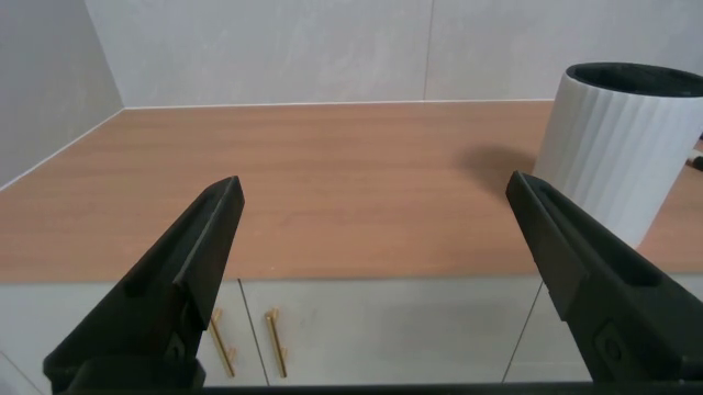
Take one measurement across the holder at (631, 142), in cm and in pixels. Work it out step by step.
Actual span ≈ 15.2 cm
Opposite edges: (555, 101), (681, 169)
Apparent span = √((681 − 555)² + (169 − 101)²) = 143 px
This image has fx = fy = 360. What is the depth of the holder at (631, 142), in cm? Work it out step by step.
Depth = focal length × actual span / apparent span = 360 × 15.2 / 143 = 38.3 cm
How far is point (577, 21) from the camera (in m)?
0.832
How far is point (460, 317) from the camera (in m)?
0.505
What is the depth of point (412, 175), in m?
0.614
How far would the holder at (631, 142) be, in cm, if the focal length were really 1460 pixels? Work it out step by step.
Depth = focal length × actual span / apparent span = 1460 × 15.2 / 143 = 155.2 cm
